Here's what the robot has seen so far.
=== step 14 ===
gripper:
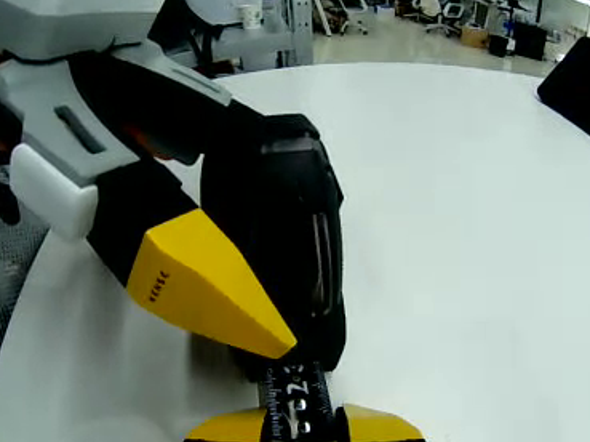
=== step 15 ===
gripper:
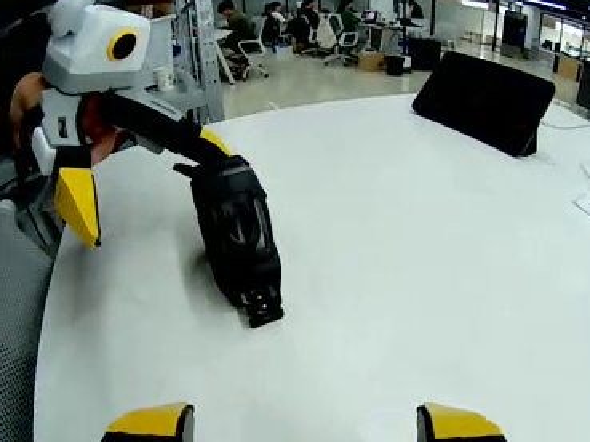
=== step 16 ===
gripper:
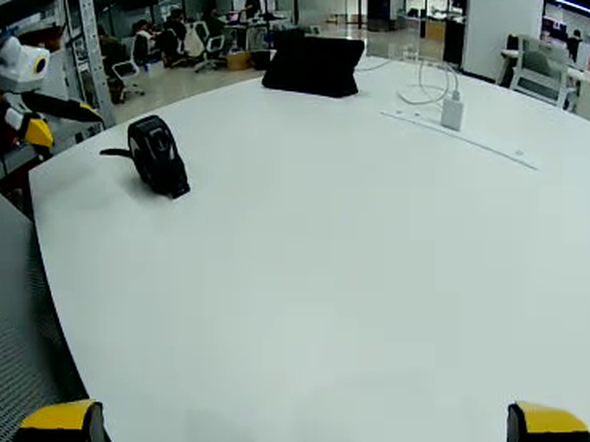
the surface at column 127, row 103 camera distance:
376.1 cm
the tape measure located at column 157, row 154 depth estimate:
36.7 cm
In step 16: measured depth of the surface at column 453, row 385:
18.3 cm
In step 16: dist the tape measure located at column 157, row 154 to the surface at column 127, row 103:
417.8 cm
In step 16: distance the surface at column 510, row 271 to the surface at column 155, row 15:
665.2 cm
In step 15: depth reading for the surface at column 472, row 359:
18.0 cm
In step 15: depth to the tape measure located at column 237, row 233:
20.6 cm
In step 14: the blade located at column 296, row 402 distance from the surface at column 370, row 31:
462.6 cm
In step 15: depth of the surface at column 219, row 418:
16.2 cm
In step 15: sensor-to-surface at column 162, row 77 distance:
104.5 cm
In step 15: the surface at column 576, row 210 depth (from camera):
31.0 cm
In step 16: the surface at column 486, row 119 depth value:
59.0 cm
